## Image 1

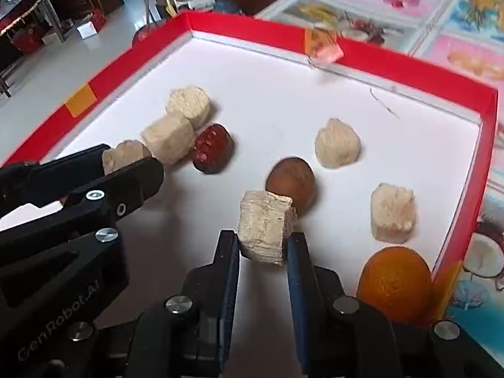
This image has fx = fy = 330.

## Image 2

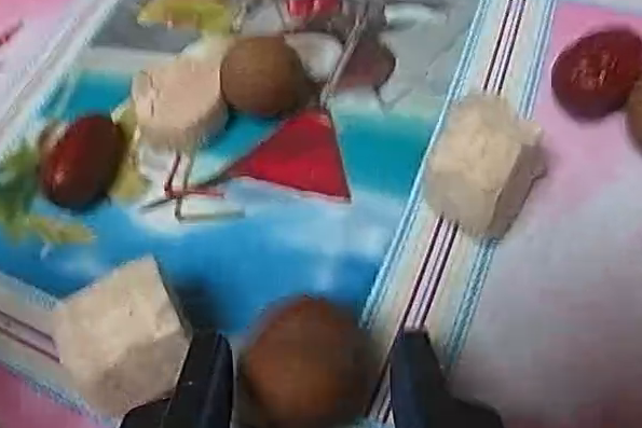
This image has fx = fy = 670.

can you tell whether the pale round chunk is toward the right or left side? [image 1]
right
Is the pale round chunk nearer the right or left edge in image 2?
left
